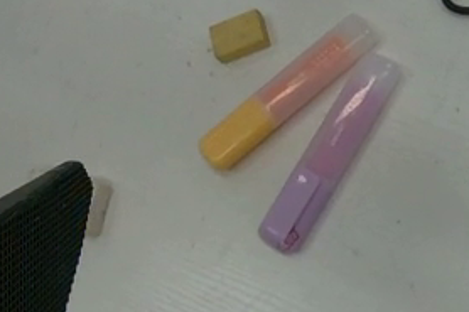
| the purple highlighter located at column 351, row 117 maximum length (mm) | 120 |
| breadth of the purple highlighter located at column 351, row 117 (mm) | 24 |
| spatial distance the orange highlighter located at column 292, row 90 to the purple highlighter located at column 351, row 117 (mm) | 36 |
